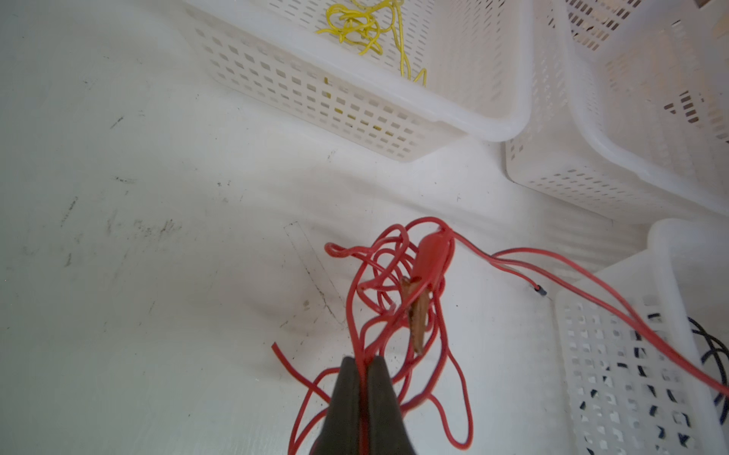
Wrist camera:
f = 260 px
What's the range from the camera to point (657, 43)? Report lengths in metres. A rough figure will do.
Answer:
That's 0.35 m.
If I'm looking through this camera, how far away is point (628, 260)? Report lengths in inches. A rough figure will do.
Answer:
Somewhere near 7 in.
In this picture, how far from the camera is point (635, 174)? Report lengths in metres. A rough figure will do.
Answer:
0.19 m.
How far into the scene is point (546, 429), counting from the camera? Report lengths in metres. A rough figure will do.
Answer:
The camera is 0.22 m from point (546, 429).
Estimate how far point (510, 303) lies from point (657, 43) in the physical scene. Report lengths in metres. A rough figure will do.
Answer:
About 0.43 m.
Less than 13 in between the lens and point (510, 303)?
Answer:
yes
